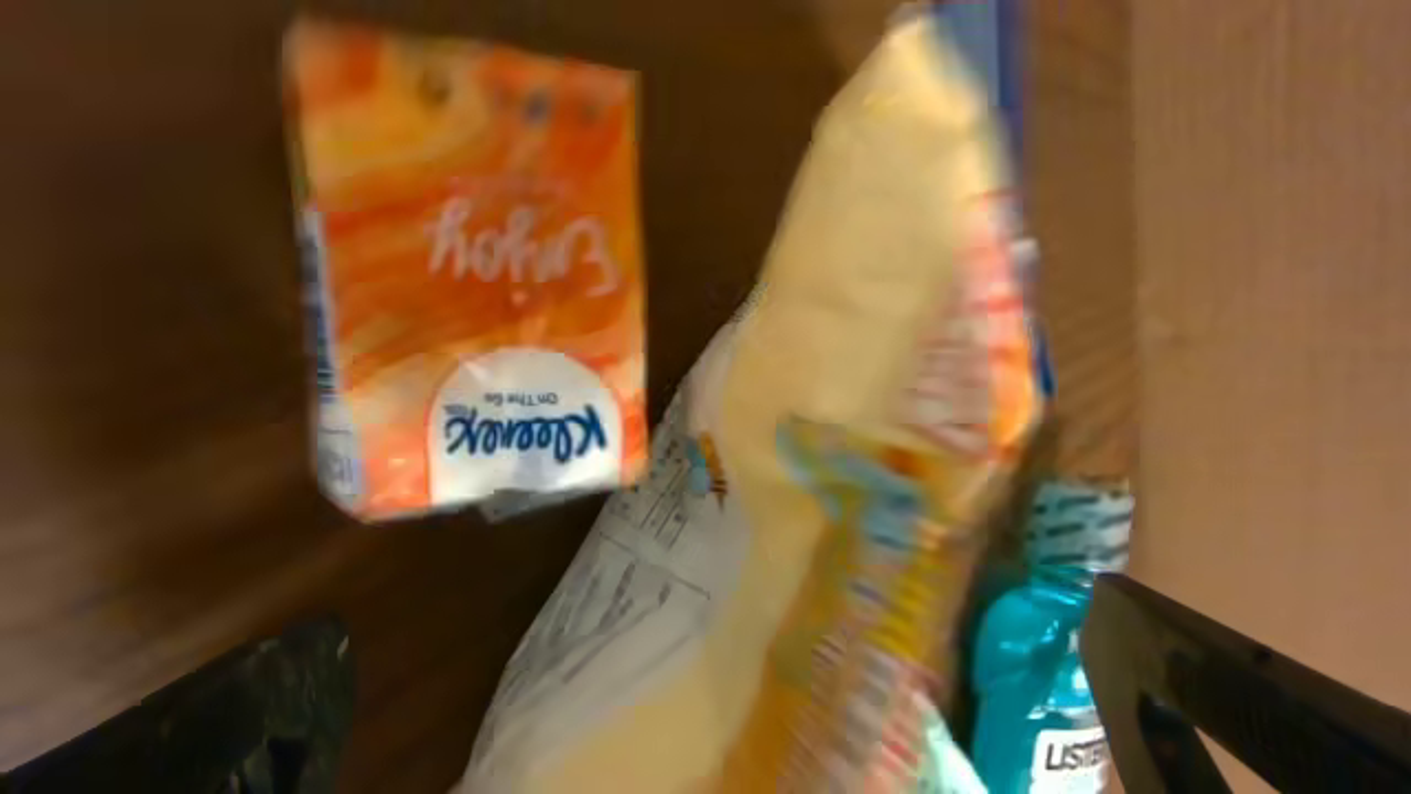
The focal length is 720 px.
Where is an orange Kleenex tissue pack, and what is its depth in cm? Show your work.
Pixel: (464, 140)
Opposite edges: (305, 271), (640, 256)
Apparent size = √((640 - 305)² + (271 - 256)²) = 335 px
Real size ≈ 5.5 cm
Distance = focal length × real size / apparent size = 720 × 5.5 / 335 = 11.8 cm
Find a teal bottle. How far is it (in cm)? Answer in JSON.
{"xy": [1041, 739], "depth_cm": 23.9}
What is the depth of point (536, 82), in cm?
12.4
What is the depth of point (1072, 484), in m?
0.264
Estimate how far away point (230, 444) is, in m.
0.122
